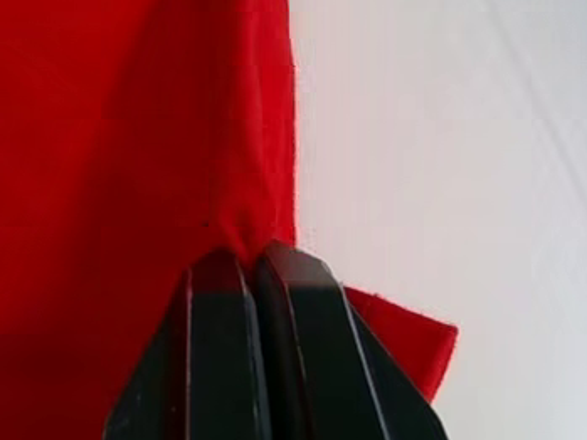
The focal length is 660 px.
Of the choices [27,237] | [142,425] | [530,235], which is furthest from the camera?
[530,235]

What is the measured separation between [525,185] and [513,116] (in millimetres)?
31

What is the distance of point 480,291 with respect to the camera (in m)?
0.179

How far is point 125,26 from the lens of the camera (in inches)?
5.97

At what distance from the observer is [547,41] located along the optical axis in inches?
11.35

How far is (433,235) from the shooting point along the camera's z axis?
0.178 meters

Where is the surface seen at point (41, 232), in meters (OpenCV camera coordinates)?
(-0.047, 0.002, 0.119)

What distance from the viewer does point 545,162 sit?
0.236 meters

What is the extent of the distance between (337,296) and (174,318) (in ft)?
0.059

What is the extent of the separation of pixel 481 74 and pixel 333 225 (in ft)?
0.387

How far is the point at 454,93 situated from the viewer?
0.223 metres

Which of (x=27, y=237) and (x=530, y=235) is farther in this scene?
(x=530, y=235)

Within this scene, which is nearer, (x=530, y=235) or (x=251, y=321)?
(x=251, y=321)

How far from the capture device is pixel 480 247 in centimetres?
18.8

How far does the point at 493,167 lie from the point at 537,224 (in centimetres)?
2.2

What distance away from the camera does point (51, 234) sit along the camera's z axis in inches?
4.69

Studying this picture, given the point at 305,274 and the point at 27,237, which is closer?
the point at 305,274

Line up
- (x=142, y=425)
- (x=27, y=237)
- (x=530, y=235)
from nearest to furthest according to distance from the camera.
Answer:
(x=142, y=425) → (x=27, y=237) → (x=530, y=235)

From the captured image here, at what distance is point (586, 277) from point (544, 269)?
0.021m

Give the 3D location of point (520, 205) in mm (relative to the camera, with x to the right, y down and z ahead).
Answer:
(69, -5, 213)

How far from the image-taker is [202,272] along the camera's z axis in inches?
3.09

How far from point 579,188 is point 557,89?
5.0 cm

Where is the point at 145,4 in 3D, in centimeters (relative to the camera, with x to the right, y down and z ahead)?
(-3.6, -5.3, 15.6)
